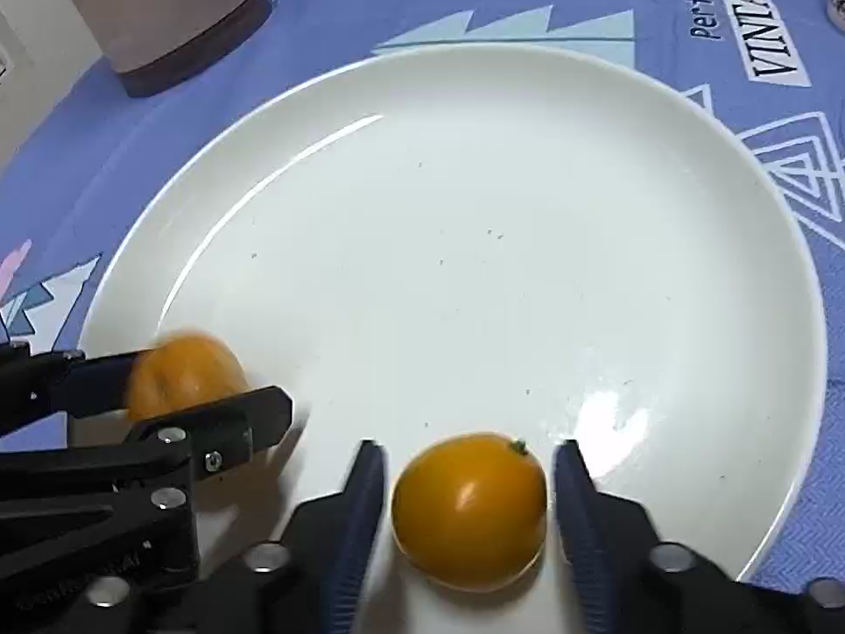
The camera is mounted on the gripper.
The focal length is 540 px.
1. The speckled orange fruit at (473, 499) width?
3.3 cm.
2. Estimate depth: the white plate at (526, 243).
19.2 cm.
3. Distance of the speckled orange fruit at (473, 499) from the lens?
10.1 cm.
